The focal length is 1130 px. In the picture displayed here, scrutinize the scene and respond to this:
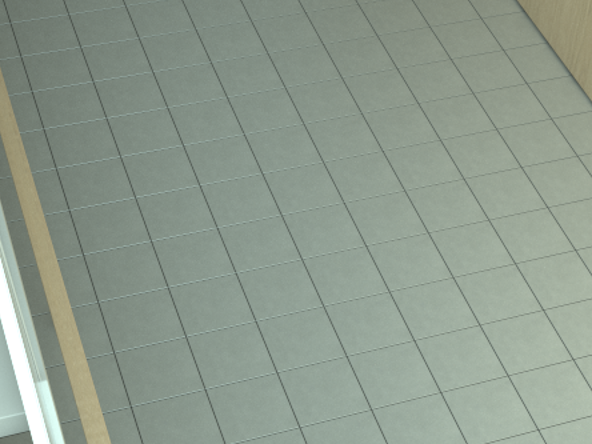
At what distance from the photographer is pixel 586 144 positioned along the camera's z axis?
20.3 ft

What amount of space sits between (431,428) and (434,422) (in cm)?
4

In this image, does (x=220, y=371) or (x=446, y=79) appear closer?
(x=220, y=371)

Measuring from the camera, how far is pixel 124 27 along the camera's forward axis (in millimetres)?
6923

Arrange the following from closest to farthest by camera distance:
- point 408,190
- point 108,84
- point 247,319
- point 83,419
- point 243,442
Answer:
point 83,419, point 243,442, point 247,319, point 408,190, point 108,84

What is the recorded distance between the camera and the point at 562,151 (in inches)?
242

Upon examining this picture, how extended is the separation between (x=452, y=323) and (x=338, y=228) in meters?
0.81

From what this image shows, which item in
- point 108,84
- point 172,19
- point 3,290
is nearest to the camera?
point 3,290

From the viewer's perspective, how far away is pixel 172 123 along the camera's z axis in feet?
20.6

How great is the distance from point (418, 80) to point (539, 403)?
234 cm

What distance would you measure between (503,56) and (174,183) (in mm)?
2097

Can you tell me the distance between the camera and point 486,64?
6706 millimetres

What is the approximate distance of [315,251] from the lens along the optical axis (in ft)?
18.3

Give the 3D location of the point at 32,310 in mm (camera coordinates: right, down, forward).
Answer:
(-1180, 405, 5268)

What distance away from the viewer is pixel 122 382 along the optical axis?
4.94m

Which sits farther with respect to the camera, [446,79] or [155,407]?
[446,79]

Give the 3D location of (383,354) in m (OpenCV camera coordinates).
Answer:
(0.39, 0.58, 5.07)

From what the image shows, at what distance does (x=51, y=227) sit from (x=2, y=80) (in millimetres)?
859

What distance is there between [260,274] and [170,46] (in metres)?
1.86

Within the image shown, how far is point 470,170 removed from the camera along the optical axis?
6.02 meters

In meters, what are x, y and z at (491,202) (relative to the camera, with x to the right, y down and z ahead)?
(0.98, -0.10, 5.84)

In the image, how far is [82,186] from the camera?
19.4 feet

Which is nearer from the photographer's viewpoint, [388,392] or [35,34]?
[388,392]
